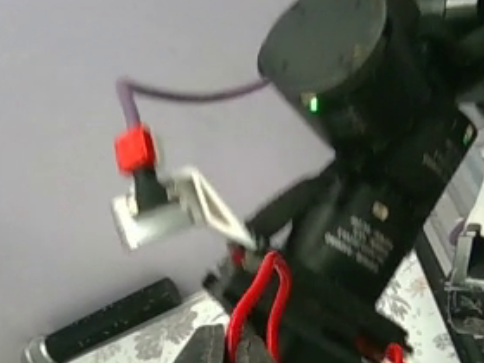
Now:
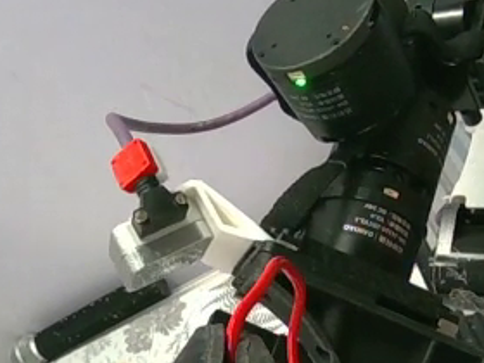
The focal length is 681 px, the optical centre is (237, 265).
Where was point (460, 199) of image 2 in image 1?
[475, 227]
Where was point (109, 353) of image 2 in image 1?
[119, 359]
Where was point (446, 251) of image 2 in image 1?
[461, 278]
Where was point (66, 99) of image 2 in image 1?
[90, 108]
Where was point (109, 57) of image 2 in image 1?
[134, 69]
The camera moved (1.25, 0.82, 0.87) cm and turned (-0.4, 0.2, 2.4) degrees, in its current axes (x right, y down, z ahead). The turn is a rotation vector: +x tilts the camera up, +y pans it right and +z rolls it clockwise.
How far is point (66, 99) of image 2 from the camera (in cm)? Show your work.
In image 1: (90, 108)
Lens distortion: small
Without the rotation = (90, 108) rotated by (0.4, -0.2, -2.4) degrees = (81, 109)
Shift in x = 81 - 66 = 15 px
Pixels from centre = 81 - 237 = -156 px
Depth = (focal length · move right - pixels from centre · move ahead) / shift = (681 · 1.25 - (-156) · 0.87) / 15 = (851.25 - (-135.72)) / 15 = 986.97 / 15 = 65.8 cm
